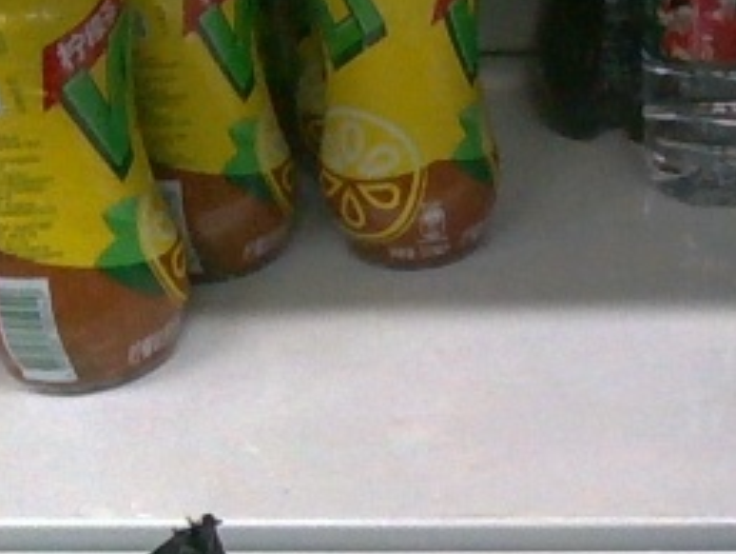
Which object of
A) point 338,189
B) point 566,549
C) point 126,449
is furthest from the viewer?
point 338,189

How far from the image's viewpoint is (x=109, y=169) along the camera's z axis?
351mm

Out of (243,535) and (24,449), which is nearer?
(243,535)

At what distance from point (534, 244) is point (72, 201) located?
0.175 metres

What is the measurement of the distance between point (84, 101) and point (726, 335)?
8.28 inches

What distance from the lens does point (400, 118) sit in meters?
0.397

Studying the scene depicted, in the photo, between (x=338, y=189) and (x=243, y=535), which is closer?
(x=243, y=535)

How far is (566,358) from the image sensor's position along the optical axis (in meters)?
0.370

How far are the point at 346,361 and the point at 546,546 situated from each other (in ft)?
0.346

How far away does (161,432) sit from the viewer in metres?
0.356

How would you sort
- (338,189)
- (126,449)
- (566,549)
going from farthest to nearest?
(338,189), (126,449), (566,549)

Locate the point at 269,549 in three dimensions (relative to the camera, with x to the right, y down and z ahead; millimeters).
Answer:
(-26, 74, 318)

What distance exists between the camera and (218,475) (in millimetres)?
335

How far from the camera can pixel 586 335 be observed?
1.245 ft

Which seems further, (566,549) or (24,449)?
(24,449)

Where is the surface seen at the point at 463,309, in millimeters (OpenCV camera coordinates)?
(34, 12, 402)

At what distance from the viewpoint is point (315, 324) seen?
40.4 centimetres

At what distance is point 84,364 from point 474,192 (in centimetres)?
14.6

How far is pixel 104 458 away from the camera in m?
0.348

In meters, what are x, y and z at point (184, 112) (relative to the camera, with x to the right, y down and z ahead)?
(-0.059, -0.054, 0.400)

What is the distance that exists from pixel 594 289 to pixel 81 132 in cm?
17.8

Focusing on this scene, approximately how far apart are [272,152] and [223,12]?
0.056 metres

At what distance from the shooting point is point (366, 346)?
15.26 inches
